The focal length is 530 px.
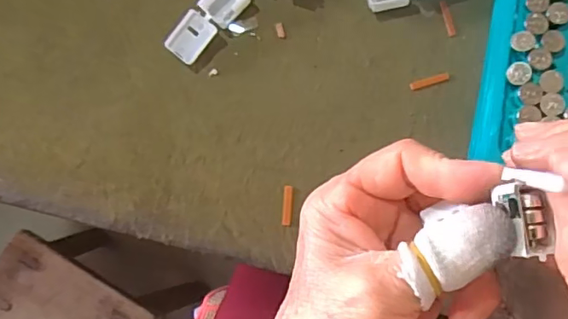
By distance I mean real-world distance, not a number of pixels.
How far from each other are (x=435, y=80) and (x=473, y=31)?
1.44 inches

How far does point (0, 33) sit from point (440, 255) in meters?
0.286

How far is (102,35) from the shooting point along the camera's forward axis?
0.322m

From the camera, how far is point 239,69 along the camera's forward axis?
308mm

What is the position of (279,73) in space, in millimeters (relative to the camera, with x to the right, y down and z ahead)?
(-2, -49, 305)

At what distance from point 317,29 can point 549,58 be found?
0.127m

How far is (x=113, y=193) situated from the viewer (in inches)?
12.13

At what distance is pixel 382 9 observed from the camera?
302mm

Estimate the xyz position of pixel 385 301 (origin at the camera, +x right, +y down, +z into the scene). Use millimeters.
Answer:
(35, 49, 178)

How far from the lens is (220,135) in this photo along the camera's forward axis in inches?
11.96

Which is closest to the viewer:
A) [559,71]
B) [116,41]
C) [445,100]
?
[559,71]

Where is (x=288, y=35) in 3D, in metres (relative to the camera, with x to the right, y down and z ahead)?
(0.003, -0.073, 0.309)

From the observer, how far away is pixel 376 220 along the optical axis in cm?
20.8

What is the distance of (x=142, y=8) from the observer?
324 mm

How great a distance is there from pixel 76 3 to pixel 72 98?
0.059 meters

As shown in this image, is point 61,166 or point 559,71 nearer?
point 559,71

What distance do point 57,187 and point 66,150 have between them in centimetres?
2.2

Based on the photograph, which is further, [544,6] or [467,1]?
[467,1]

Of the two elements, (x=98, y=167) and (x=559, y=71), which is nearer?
(x=559, y=71)

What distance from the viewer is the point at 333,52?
0.303 metres

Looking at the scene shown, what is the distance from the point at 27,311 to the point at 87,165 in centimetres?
58.2

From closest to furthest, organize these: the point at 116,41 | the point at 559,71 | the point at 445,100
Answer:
1. the point at 559,71
2. the point at 445,100
3. the point at 116,41

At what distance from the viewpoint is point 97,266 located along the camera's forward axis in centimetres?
90.3
